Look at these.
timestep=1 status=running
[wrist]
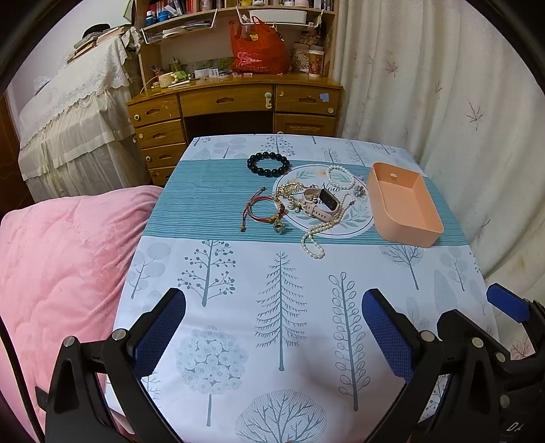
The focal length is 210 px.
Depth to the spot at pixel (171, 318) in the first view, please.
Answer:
approximately 9.1 centimetres
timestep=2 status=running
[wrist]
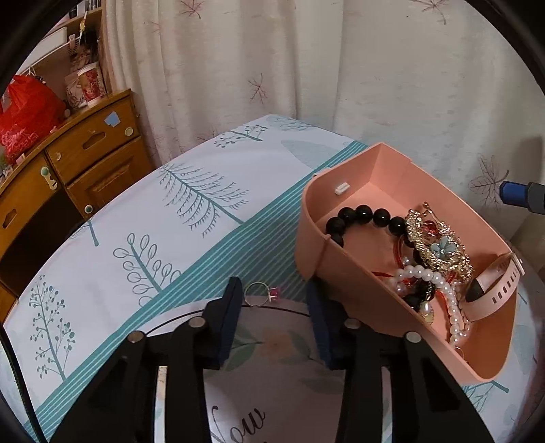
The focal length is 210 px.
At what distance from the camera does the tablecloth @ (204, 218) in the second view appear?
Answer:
approximately 17.1 centimetres
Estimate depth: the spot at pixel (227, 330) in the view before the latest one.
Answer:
approximately 23.8 centimetres
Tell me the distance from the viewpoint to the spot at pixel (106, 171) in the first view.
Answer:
approximately 103.0 centimetres
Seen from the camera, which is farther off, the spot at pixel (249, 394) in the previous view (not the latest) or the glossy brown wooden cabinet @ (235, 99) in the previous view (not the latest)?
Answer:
the glossy brown wooden cabinet @ (235, 99) in the previous view (not the latest)
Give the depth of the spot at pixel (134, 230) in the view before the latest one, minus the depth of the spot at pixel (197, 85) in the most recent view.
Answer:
15.4 centimetres
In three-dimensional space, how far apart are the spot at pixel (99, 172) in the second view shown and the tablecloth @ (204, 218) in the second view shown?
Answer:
approximately 66.8 centimetres
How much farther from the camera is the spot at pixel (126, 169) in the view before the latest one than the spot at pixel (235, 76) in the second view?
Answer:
73.6 centimetres
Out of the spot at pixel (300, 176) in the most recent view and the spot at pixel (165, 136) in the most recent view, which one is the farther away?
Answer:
the spot at pixel (165, 136) in the most recent view
